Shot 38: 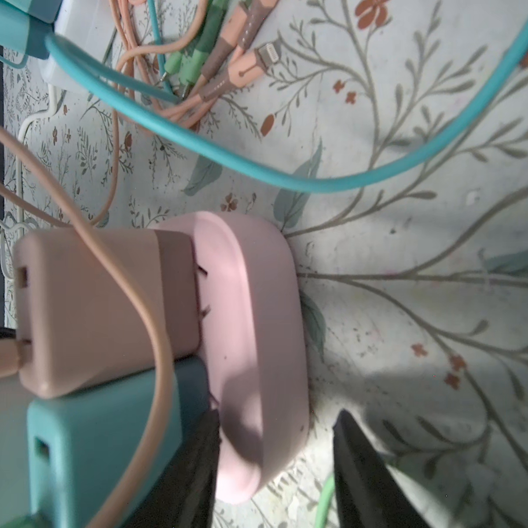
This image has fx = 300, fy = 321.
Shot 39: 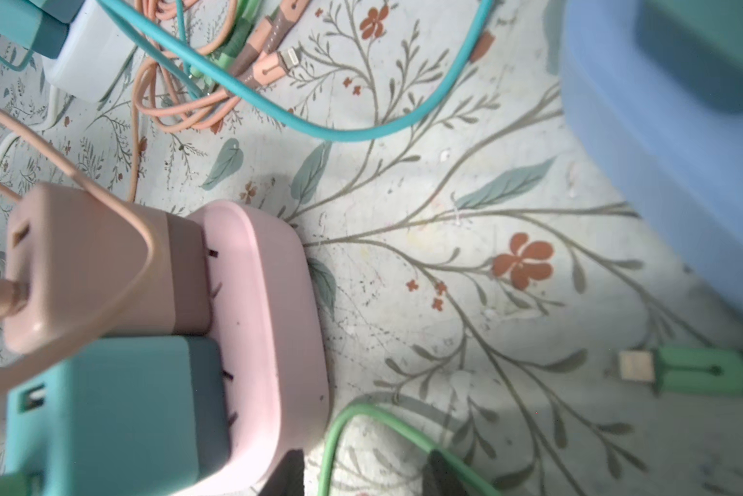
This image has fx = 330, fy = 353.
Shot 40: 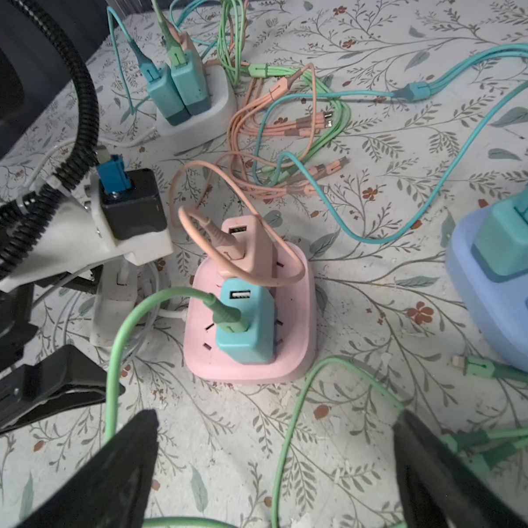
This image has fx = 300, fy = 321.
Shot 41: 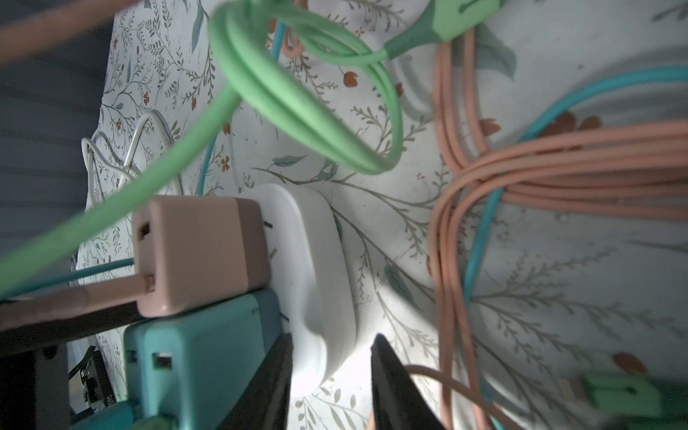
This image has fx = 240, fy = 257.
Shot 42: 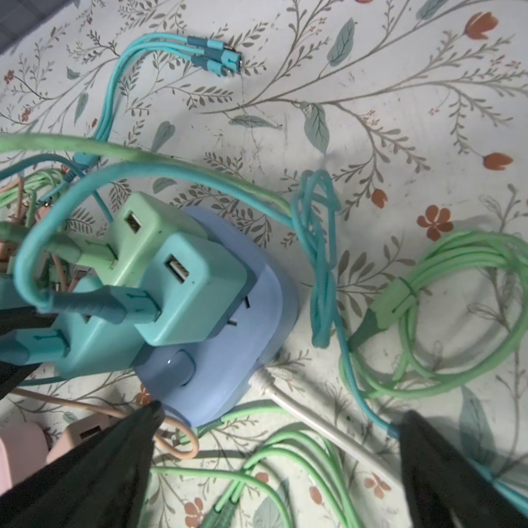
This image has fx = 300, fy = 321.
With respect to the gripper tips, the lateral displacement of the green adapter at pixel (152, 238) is 5.1 centimetres to the left.
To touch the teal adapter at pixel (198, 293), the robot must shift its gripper 2.9 centimetres to the left, 2.4 centimetres up and 3.6 centimetres forward.
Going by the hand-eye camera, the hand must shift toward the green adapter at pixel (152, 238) up.
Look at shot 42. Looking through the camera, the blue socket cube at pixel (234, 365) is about 15.1 centimetres away.
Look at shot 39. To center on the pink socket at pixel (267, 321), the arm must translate left.
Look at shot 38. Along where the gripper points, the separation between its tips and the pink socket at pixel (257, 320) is 1.3 centimetres.
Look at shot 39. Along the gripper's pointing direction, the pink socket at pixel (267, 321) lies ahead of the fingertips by 2.7 centimetres.
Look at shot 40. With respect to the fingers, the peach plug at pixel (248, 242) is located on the left.
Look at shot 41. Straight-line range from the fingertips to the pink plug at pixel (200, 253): 6.0 centimetres.
